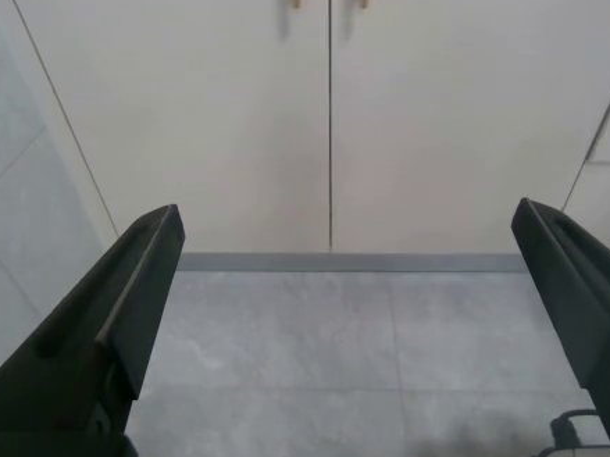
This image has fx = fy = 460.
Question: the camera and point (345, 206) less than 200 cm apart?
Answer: yes

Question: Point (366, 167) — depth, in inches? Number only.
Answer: 29.4

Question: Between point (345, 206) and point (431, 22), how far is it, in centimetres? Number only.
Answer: 32.9

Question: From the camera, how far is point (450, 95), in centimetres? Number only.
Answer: 65.2

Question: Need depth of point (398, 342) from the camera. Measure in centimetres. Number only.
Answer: 87.7

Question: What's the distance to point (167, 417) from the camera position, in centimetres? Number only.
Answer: 79.3

